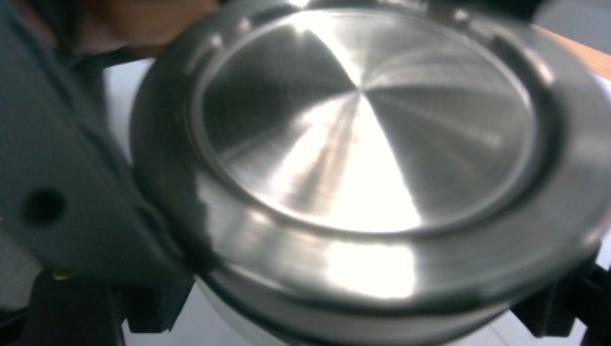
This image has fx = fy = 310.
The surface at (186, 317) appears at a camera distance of 19.0 cm.
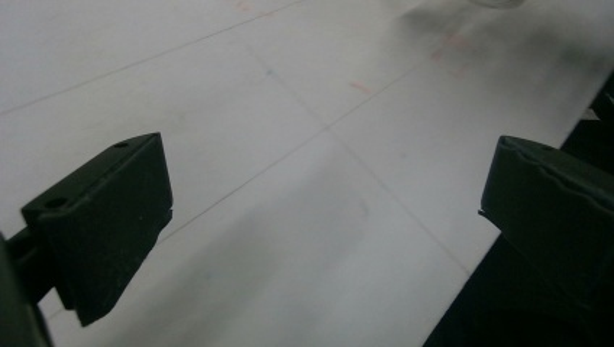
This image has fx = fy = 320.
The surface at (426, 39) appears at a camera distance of 24.1 cm.
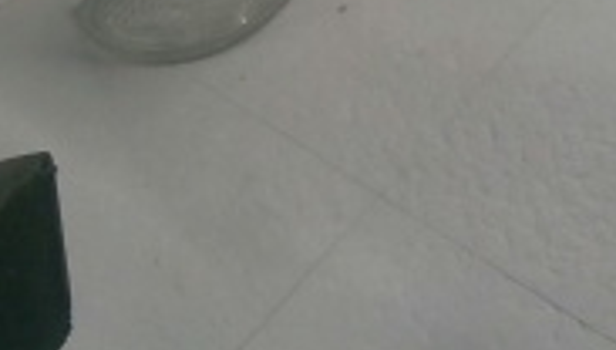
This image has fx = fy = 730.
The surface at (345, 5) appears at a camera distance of 21.8 cm.
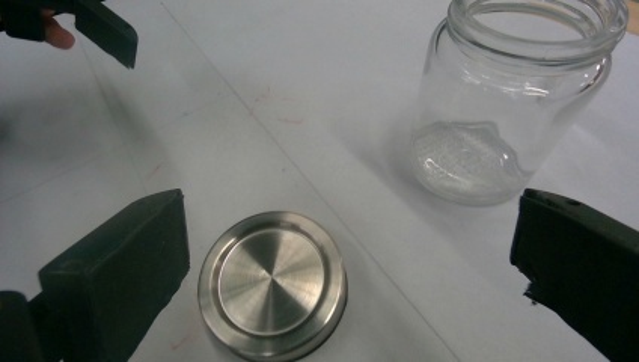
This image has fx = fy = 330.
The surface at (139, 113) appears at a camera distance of 26.3 cm.
